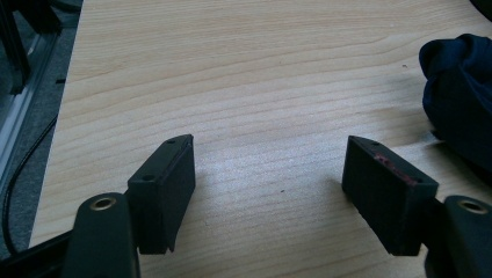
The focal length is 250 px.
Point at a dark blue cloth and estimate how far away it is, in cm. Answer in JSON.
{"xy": [455, 59], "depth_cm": 9.8}
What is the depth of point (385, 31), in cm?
15.6
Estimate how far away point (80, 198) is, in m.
0.102
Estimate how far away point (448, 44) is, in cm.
9.9
